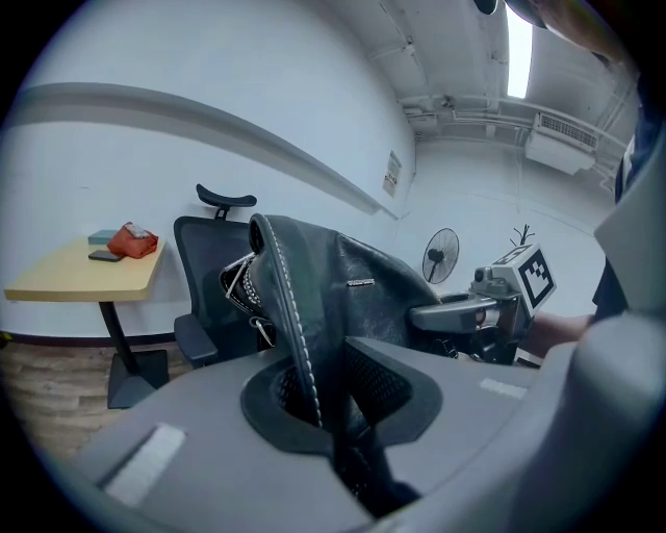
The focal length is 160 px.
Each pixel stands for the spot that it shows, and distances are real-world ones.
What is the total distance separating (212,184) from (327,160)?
2.665ft

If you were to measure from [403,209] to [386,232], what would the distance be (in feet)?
1.615

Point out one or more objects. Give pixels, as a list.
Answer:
- bag (355, 302)

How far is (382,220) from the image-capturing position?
7.222 feet

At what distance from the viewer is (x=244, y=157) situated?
2.574ft

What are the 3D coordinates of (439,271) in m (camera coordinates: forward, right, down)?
(1.925, 1.452, 0.083)

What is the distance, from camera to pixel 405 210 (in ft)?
7.676

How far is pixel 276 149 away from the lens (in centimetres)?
90.6

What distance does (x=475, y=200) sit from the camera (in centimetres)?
167.3

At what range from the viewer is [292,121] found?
2.549ft

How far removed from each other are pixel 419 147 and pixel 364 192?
1.761m

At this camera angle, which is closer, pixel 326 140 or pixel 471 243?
pixel 326 140

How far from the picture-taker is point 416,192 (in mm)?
2208

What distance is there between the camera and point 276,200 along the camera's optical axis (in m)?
1.054

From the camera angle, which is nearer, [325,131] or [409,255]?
[325,131]

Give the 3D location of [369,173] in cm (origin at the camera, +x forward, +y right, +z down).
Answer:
(148.7, 37.5, -96.3)

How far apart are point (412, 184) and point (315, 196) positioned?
1.866m

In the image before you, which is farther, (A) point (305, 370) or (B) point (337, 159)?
(B) point (337, 159)
